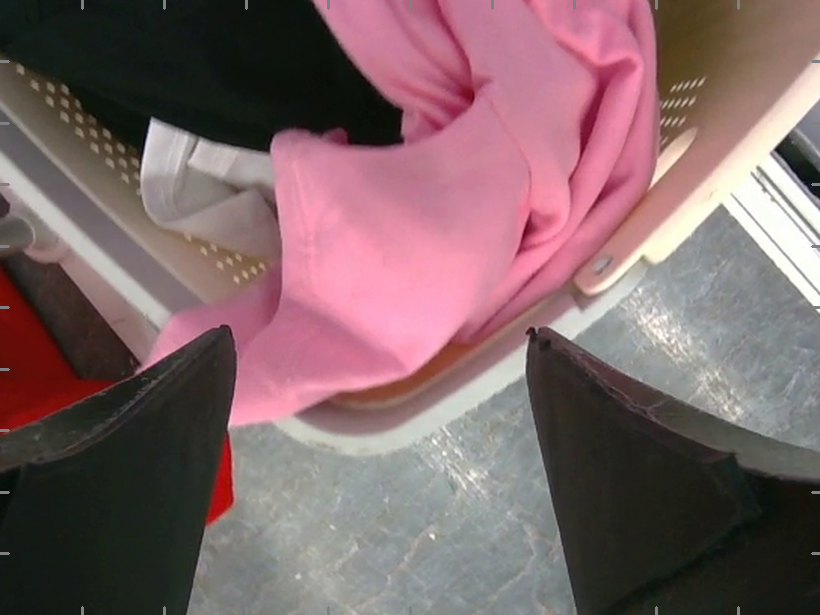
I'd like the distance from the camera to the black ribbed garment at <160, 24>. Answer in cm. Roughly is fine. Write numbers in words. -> twenty-two centimetres
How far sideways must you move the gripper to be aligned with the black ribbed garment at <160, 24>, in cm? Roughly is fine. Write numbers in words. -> left by eight centimetres
